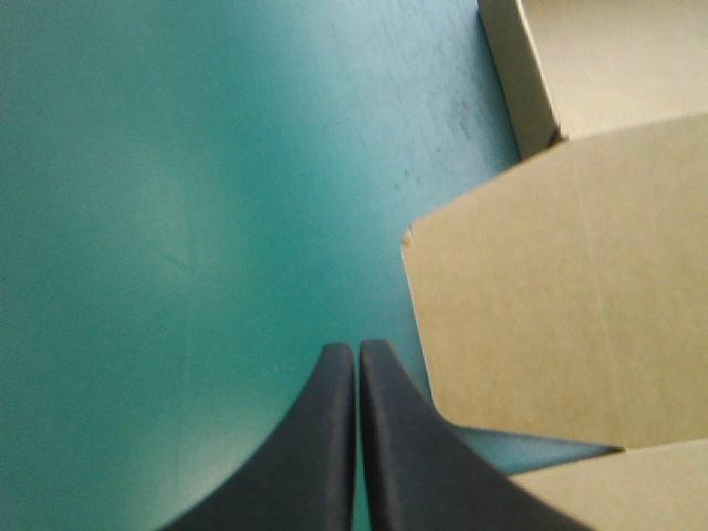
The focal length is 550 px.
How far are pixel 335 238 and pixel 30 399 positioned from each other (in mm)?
248

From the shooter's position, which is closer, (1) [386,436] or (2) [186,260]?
(1) [386,436]

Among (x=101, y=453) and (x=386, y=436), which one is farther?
(x=101, y=453)

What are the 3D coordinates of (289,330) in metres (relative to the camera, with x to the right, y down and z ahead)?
(-0.042, 0.064, 0.378)

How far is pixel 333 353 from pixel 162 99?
0.417 metres

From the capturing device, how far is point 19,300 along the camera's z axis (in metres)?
0.428

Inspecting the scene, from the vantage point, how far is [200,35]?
48.4 cm

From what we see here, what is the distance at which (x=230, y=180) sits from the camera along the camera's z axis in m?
0.427

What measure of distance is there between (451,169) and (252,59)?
19.9cm

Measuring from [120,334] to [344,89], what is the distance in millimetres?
252

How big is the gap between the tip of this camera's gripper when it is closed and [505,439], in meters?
0.246

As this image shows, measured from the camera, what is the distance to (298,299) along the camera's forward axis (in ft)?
1.260

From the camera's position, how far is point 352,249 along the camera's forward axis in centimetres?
38.8

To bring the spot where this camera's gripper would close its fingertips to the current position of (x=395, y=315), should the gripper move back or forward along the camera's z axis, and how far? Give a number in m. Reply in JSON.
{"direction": "forward", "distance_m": 0.246}

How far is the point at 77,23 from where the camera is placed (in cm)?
52.1

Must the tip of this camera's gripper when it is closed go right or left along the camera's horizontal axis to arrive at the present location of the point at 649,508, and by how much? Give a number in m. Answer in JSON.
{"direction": "right", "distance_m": 0.162}

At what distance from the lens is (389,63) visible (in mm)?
435

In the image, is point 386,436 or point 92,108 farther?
point 92,108

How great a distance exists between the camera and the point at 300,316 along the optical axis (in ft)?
1.245

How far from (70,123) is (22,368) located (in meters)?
0.209

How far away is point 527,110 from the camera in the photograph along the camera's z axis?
357mm

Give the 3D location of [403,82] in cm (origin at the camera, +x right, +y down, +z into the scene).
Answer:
(4.1, -12.1, 42.6)

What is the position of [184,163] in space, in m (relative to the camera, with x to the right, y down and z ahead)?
(-0.133, -0.061, 0.441)

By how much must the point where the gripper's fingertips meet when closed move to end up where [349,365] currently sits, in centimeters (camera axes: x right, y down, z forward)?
(-0.2, -0.7, -1.7)

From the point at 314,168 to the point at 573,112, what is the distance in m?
0.190
